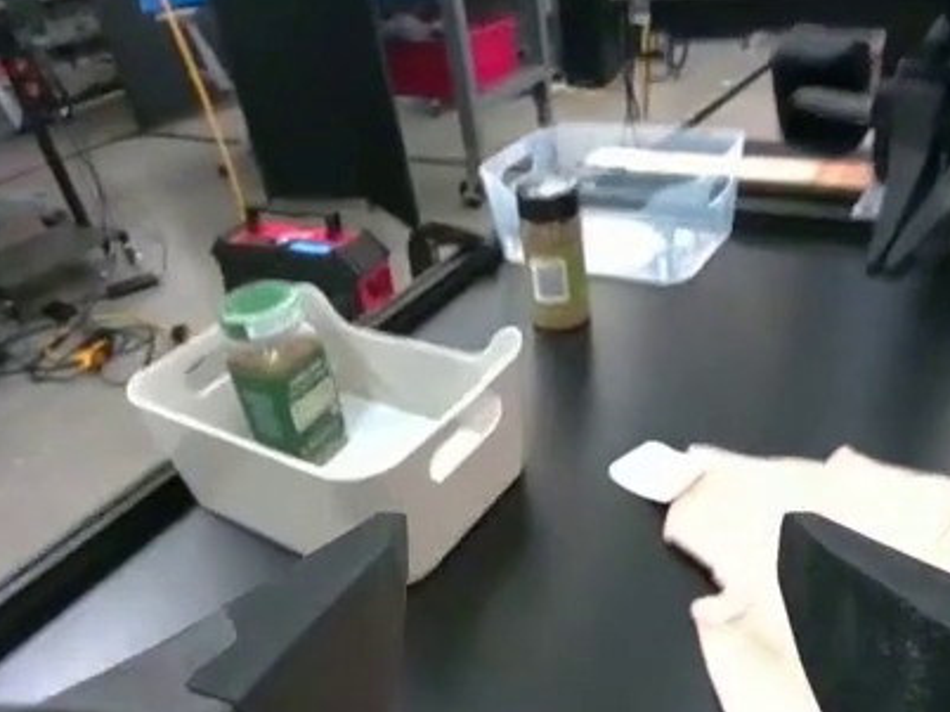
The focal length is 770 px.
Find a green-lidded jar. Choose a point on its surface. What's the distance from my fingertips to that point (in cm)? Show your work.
Where the fingertips would meet: at (597, 543), depth ≈ 11.0 cm
Green-lidded jar: at (275, 351), depth ≈ 41.9 cm
Ahead = object depth - fingertip depth = 41.9 - 11.0 = 30.9 cm
Right of the fingertips ≈ -14.8 cm
Down from the fingertips ≈ -5.1 cm
Total distance = sqrt(ahead^2 + right^2 + down^2) = sqrt(30.9^2 + (-14.8)^2 + (-5.1)^2) = 34.6 cm
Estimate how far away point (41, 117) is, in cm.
301.8
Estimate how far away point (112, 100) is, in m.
4.719
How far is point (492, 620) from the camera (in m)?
0.361
